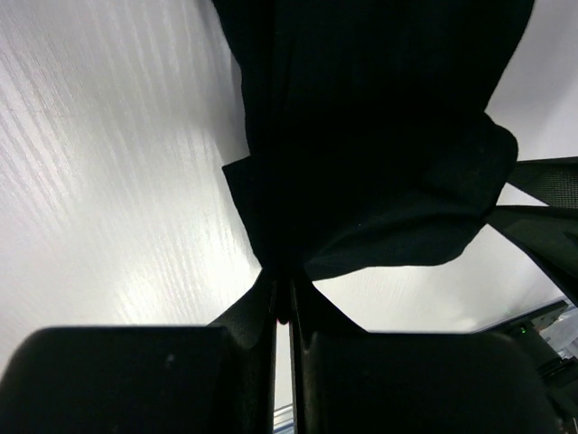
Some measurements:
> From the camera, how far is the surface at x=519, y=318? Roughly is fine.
Approx. 535 mm
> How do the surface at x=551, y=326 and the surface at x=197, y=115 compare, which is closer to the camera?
The surface at x=197, y=115
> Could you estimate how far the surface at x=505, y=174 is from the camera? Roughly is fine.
Approx. 179 mm
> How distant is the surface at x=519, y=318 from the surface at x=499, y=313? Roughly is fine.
Approx. 61 mm
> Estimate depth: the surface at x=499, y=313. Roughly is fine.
Approx. 504 mm
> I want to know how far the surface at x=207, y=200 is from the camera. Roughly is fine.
Approx. 193 mm
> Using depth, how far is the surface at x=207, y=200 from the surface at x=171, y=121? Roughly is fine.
Approx. 49 mm
